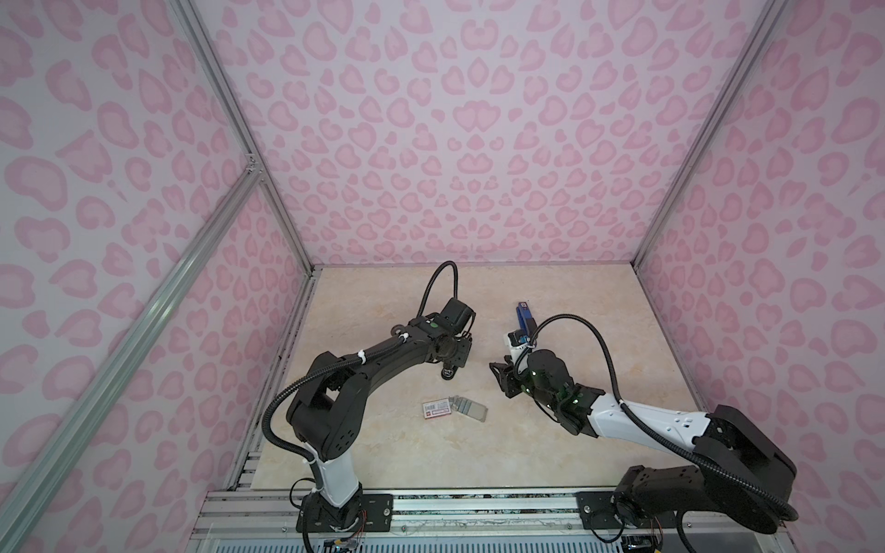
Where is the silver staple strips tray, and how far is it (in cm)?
(468, 407), 90.0 cm
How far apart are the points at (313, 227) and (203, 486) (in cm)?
74.7
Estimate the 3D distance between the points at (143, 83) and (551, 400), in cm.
95.8
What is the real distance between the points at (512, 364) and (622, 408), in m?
0.249
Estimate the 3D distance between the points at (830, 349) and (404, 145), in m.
1.027
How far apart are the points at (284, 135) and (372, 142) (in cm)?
22.7
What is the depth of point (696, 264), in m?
0.991
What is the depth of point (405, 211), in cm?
109.7
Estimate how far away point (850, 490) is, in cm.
61.8
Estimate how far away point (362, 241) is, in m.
1.178
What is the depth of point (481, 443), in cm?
84.8
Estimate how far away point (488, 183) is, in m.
1.028
